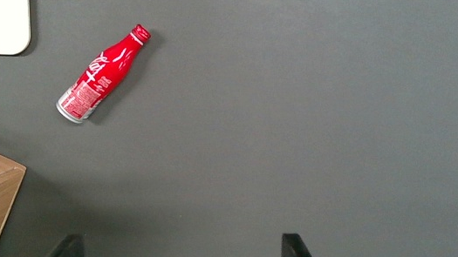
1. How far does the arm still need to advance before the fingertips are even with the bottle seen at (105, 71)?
36.1 cm
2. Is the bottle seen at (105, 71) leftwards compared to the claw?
Yes
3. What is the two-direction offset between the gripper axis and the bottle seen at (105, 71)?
13.3 cm left, 8.8 cm up
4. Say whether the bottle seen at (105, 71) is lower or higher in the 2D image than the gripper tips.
Higher
